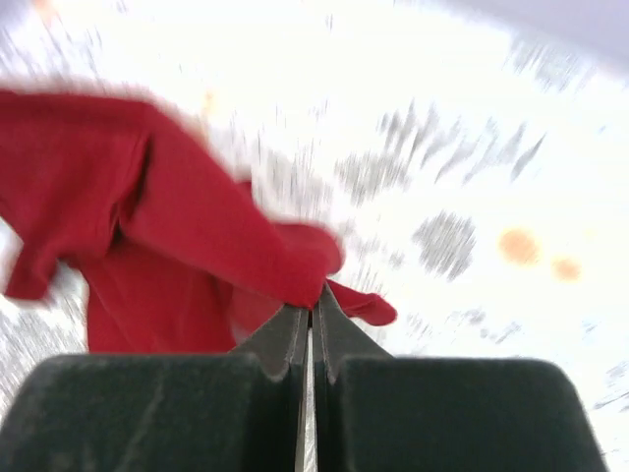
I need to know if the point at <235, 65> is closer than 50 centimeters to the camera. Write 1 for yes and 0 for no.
1
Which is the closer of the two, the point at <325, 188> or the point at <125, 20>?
point at <325, 188>
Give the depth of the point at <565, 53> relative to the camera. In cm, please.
37.2
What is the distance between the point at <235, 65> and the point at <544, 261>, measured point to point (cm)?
37.3
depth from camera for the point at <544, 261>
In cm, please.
34.0
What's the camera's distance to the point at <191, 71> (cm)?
43.2
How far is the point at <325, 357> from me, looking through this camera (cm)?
7.7
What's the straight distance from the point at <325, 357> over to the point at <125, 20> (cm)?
53.5
